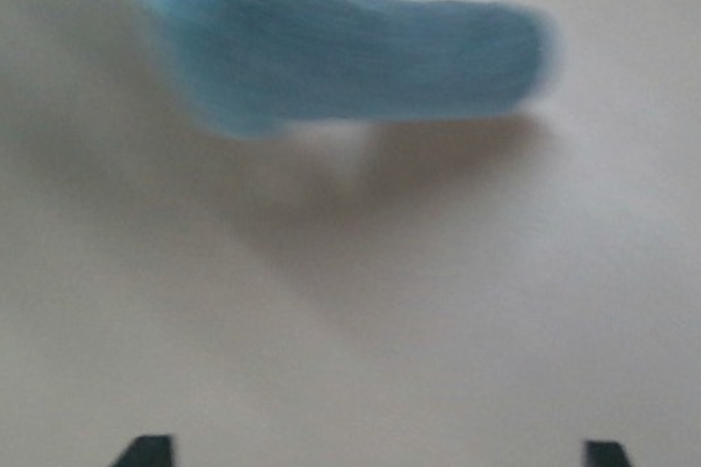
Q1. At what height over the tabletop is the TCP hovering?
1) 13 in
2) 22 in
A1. 1) 13 in

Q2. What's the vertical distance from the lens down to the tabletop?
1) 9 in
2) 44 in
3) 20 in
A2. 3) 20 in

